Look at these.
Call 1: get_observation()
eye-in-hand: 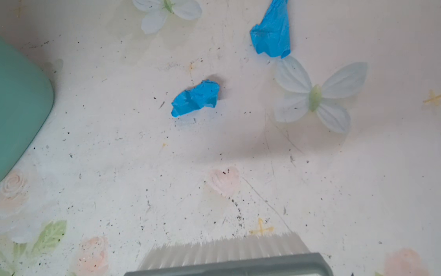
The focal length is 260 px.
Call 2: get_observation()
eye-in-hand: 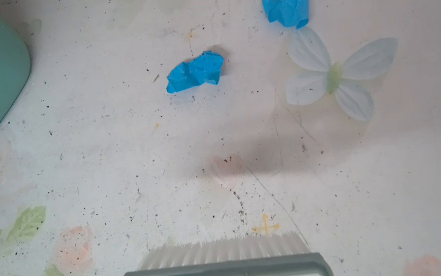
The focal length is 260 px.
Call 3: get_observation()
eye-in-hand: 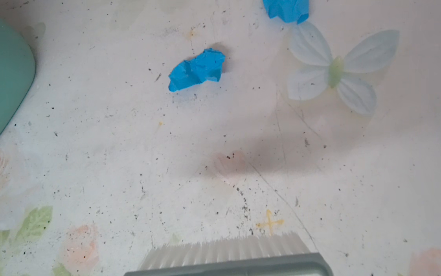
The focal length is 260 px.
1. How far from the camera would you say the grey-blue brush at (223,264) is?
Approx. 9.7 cm
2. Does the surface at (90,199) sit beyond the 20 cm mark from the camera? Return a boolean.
True
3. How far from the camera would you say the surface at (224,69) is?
Approx. 28.9 cm
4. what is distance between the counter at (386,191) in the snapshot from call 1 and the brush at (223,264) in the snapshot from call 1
Approx. 24.1 cm
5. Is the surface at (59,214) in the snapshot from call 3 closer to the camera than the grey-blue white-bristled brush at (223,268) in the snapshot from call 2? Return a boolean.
False
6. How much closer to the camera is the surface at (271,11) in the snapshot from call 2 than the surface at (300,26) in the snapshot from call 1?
6.0 cm
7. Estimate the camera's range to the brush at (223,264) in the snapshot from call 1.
Approx. 9.6 cm
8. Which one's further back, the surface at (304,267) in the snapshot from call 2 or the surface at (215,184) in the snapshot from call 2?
The surface at (215,184) in the snapshot from call 2
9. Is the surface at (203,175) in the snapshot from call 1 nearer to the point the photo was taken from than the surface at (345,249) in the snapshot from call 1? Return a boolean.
False
